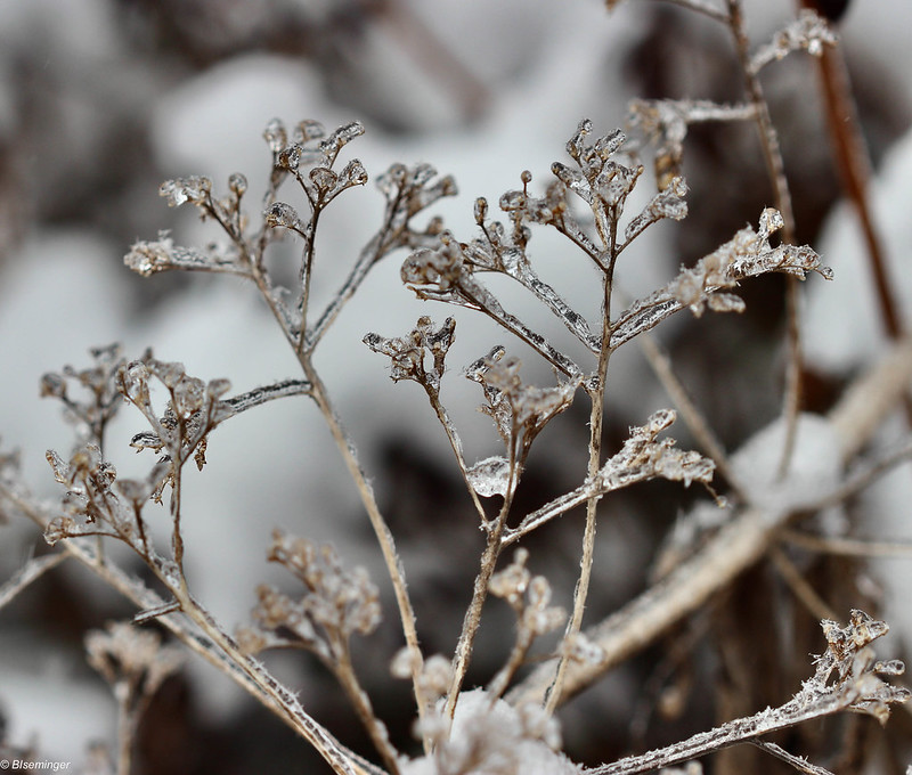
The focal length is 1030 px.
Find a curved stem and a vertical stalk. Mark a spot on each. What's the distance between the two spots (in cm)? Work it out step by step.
Curved stem: pixel (375, 523), depth ≈ 7.3 cm
Vertical stalk: pixel (593, 462), depth ≈ 6.9 cm
Gap across the image ≈ 1.6 cm
Depth gap = 7.3 - 6.9 = 0.4 cm
Straight-line distance = sqrt(gap across the image^2 + depth gap^2) = sqrt(1.6^2 + 0.4^2) = 1.6 cm
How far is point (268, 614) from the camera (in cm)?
6.1
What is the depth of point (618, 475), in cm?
6.8
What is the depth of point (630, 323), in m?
0.07
